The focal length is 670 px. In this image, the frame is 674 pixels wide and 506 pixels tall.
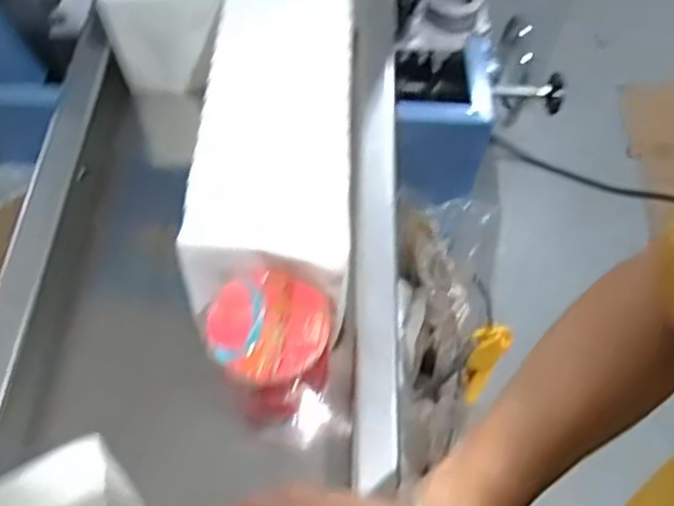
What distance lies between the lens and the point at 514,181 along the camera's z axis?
1718 mm

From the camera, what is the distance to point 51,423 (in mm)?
654

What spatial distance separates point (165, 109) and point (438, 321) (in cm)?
40.2

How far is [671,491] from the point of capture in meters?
0.238

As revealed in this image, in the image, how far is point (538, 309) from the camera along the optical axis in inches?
71.72

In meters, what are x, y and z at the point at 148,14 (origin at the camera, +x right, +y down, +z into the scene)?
(-0.171, -0.217, 0.608)

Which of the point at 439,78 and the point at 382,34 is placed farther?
the point at 439,78

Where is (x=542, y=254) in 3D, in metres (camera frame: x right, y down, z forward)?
(0.548, 0.003, 1.786)

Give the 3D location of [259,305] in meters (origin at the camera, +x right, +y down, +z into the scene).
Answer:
(-0.054, 0.037, 0.467)

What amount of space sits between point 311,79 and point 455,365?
359 millimetres

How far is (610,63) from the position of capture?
1.855 m

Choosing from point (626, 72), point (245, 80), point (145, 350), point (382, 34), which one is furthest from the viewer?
point (626, 72)

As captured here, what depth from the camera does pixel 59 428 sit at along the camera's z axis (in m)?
0.657

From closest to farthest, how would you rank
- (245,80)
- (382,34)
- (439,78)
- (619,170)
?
(245,80) < (382,34) < (439,78) < (619,170)

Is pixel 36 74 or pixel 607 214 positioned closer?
pixel 36 74

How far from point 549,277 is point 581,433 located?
1504 mm

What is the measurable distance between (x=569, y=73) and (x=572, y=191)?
311 millimetres

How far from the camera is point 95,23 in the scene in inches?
24.47

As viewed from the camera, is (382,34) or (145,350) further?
(145,350)

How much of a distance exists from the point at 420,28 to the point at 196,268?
0.586 metres

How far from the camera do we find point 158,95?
0.682m

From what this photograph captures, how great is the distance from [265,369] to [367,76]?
1.051 feet

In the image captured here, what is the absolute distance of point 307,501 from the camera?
37.3cm
